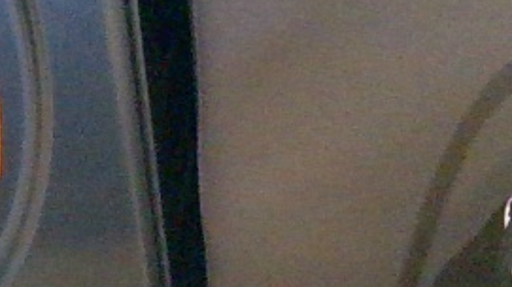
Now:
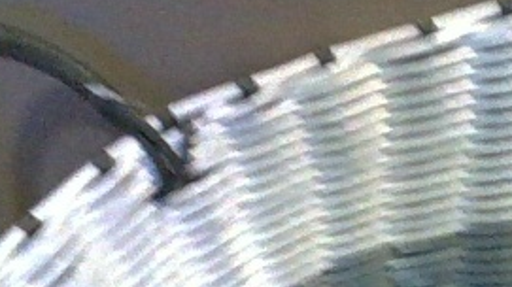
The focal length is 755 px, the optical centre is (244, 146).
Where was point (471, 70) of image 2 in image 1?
out of view
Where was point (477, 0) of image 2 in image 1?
out of view
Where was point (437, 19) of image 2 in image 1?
out of view
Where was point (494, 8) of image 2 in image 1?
out of view
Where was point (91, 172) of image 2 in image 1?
out of view
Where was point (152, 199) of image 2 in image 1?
out of view
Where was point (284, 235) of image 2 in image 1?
out of view
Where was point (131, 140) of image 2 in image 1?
out of view
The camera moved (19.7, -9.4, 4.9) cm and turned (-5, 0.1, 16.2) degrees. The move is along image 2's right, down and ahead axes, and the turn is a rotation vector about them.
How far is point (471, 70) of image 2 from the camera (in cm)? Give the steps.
Same point in image 1: out of view, so can't triangulate
Depth: about 31.4 cm
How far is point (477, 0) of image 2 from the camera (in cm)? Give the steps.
Same point in image 1: out of view, so can't triangulate
Depth: about 30.4 cm
